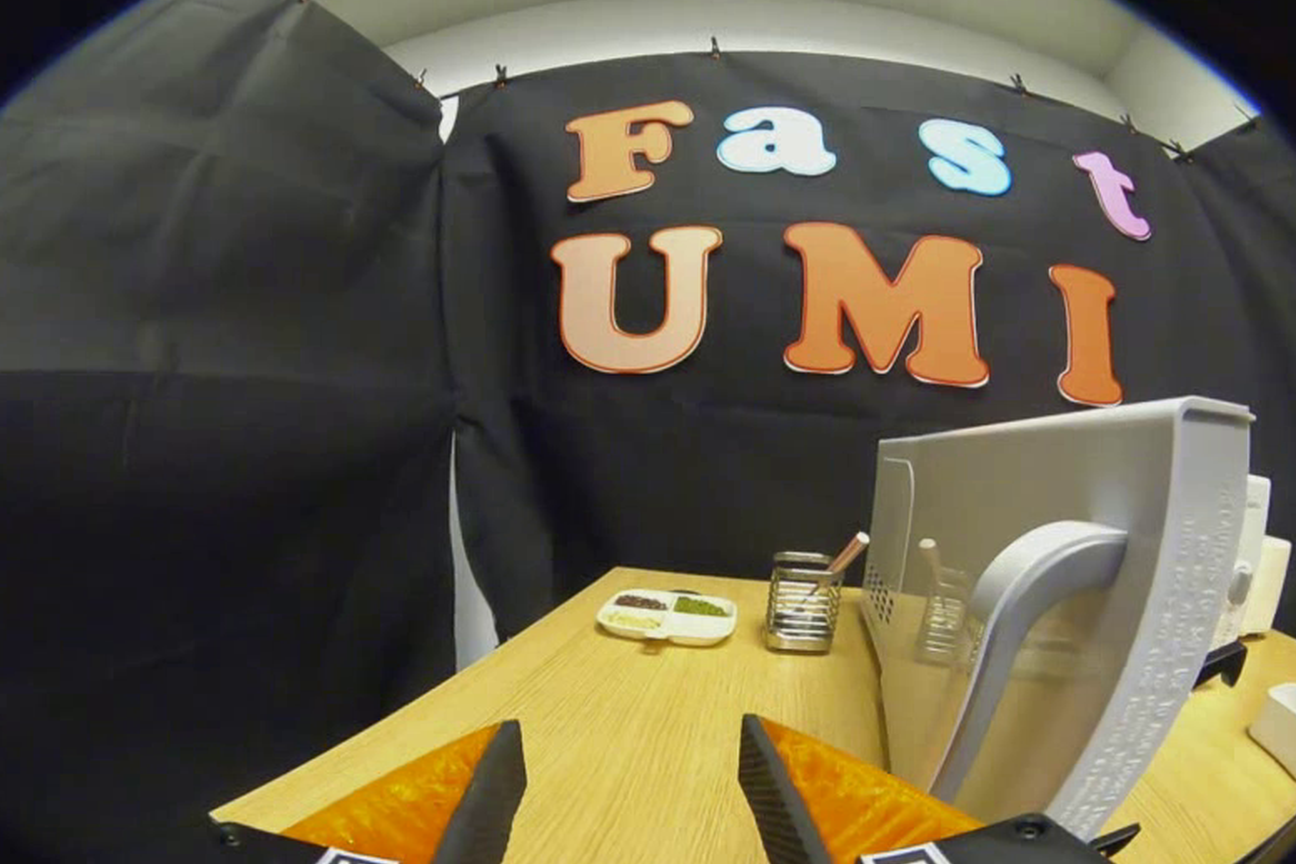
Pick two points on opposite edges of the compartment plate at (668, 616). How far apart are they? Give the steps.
Real span ≈ 17.1 cm
Opposite edges: (600, 608), (736, 624)
Apparent span = √((736 - 600)² + (624 - 608)²) = 137 px
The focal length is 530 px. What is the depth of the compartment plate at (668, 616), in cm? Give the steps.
Distance = focal length · real span / apparent span = 530 · 17.1 / 137 = 66.2 cm
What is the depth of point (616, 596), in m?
0.72
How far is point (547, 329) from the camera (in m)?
0.96
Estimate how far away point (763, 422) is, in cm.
84.8
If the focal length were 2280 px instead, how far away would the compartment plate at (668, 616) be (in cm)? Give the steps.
Distance = focal length · real span / apparent span = 2280 · 17.1 / 137 = 284.6 cm
